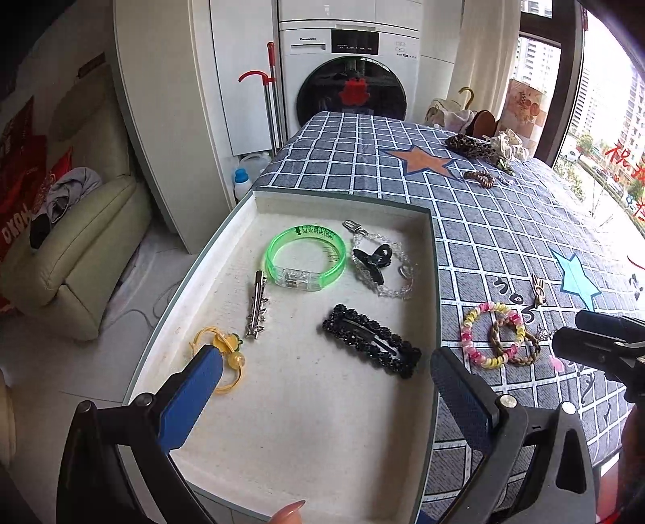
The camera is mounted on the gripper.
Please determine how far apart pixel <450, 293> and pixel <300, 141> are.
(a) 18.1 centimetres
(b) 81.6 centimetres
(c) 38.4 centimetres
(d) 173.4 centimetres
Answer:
(c) 38.4 centimetres
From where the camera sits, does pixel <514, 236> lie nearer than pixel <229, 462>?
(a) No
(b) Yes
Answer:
(a) No
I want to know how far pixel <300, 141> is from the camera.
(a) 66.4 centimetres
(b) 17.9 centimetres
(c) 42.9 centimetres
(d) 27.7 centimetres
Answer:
(c) 42.9 centimetres
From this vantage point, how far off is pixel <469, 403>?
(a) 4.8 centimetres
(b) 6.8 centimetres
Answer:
(b) 6.8 centimetres
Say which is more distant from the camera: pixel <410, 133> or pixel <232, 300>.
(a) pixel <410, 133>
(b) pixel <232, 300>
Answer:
(a) pixel <410, 133>
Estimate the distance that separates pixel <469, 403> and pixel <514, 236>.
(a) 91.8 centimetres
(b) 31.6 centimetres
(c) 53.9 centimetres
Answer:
(b) 31.6 centimetres
